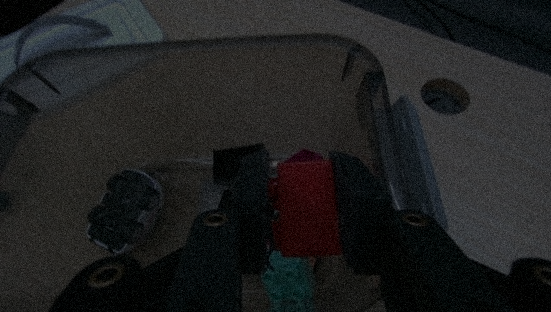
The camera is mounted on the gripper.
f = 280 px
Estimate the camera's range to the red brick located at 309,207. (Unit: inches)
approximately 3.8 inches
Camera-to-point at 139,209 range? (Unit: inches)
approximately 8.8 inches
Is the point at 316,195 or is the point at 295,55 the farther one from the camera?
the point at 295,55
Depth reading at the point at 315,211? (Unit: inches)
approximately 3.8 inches
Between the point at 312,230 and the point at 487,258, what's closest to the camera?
the point at 312,230
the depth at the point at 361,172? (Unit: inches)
approximately 3.5 inches
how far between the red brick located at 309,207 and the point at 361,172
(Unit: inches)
approximately 0.8 inches
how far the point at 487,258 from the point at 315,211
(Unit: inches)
approximately 8.4 inches
